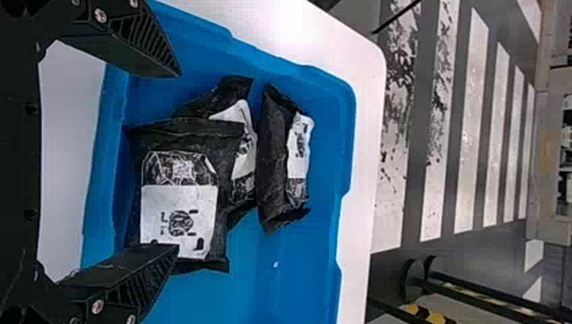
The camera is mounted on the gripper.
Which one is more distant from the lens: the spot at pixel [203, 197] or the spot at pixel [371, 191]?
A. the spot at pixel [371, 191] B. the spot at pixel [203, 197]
A
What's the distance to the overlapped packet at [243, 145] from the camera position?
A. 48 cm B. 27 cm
B
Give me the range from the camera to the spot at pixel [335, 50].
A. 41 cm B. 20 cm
A
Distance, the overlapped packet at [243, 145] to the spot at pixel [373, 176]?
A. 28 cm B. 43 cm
A
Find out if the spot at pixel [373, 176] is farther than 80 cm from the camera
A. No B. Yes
A
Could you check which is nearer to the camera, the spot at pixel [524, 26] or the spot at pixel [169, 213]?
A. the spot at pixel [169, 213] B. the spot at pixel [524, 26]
A
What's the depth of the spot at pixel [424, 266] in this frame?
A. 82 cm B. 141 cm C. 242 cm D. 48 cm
C
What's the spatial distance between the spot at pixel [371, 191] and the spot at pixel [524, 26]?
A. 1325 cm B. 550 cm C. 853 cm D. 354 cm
B
